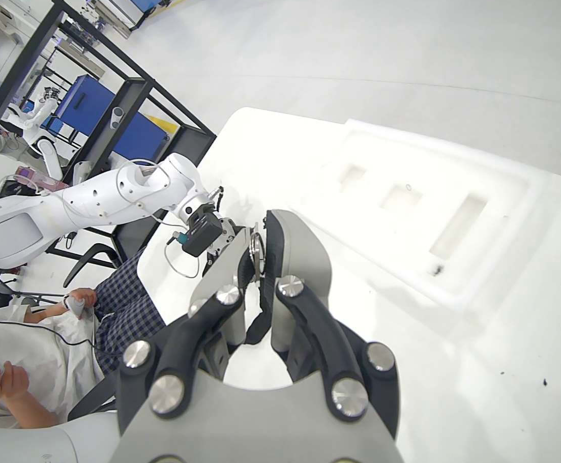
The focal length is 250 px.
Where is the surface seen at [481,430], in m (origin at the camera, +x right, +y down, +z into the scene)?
(0.235, 0.231, 0.269)

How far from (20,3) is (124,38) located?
1874 mm

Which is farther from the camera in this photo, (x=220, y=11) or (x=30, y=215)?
(x=220, y=11)

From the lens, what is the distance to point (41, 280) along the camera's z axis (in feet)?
8.974

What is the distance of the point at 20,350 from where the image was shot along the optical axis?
0.612 metres

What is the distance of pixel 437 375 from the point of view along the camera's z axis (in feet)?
1.013

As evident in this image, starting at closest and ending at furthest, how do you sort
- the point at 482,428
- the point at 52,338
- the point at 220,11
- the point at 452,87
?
the point at 482,428
the point at 52,338
the point at 452,87
the point at 220,11

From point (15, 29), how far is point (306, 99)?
6194 mm

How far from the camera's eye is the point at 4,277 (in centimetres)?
322.7

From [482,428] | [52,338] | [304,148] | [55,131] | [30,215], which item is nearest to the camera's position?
[482,428]

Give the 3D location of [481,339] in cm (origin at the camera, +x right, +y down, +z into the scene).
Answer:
(24.9, 13.4, 29.9)

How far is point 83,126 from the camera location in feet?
5.411

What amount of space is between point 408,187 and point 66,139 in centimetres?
427.8

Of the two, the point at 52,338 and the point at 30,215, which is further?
the point at 52,338

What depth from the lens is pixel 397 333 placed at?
347mm

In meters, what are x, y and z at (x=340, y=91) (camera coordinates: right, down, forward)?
(0.335, -0.797, 1.365)

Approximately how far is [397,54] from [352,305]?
1.459m

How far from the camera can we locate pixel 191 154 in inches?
44.13

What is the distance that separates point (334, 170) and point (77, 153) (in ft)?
4.090

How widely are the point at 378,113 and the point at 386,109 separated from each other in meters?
0.040

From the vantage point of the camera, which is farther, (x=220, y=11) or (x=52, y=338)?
(x=220, y=11)

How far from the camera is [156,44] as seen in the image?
138.79 inches

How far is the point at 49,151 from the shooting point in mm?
2513
